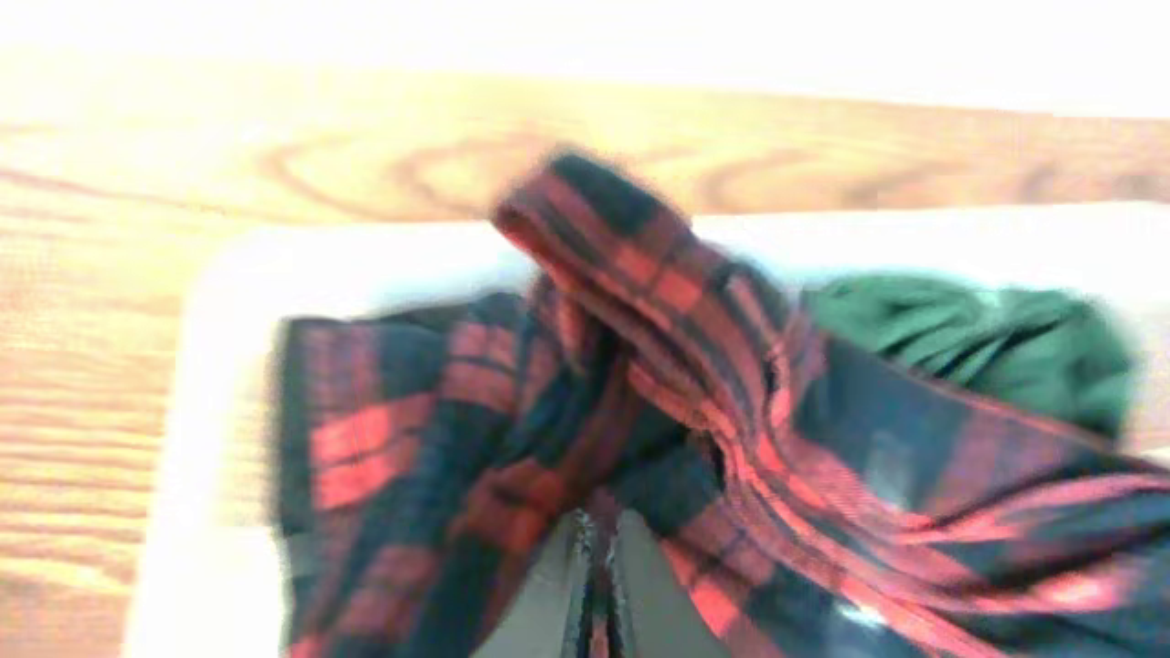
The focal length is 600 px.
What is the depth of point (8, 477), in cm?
28.7
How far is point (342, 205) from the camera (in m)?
0.370
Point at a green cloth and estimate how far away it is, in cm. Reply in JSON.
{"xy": [967, 339], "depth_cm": 25.7}
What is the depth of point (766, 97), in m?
0.446
